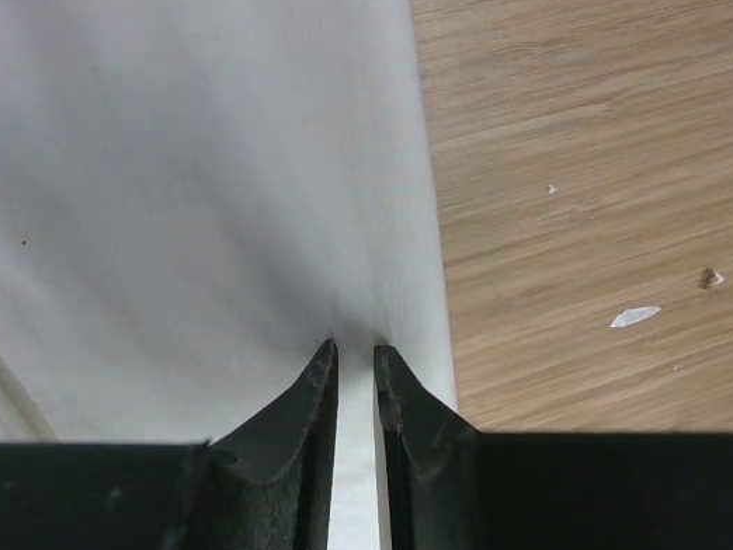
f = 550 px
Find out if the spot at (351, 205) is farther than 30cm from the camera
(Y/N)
N
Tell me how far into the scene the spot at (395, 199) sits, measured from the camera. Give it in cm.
roughly 13.5cm
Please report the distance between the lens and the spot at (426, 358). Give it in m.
roughly 0.161m
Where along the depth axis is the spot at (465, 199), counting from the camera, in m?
roughly 0.140m
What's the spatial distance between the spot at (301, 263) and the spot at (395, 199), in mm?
roughly 28mm
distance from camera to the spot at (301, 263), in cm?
roughly 13.7cm
